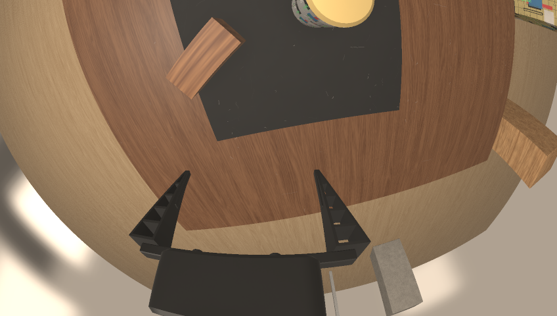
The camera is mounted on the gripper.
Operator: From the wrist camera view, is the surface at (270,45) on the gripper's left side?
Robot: No.
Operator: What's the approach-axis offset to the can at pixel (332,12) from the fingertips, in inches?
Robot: 3.3 in.
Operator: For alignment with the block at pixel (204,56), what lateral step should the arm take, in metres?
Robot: 0.069 m to the left.
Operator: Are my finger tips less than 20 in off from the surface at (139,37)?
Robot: Yes.
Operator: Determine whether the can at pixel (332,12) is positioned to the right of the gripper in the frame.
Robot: Yes.
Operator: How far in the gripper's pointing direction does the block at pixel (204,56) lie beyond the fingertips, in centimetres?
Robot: 14.8 cm.
